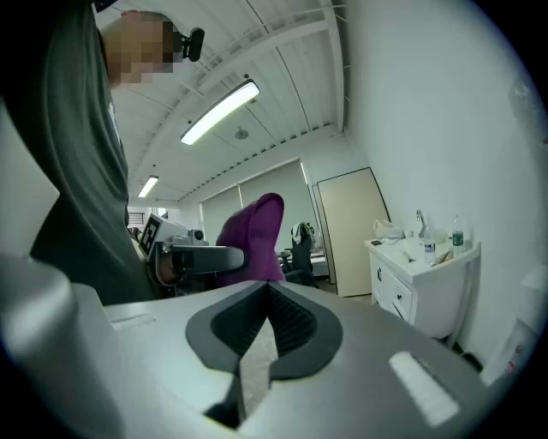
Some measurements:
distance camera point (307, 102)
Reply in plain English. The distance between the lens and point (307, 102) is 1.6 m.
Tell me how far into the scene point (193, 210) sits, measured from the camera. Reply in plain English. Point (193, 210) sits 4.1 m from the camera.
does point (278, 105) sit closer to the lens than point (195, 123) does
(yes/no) No
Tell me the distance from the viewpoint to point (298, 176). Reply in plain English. The z-distance from the camera to point (298, 176) is 2.8 m.
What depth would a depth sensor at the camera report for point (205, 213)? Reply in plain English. The distance from the camera to point (205, 213) comes out to 4.1 m.
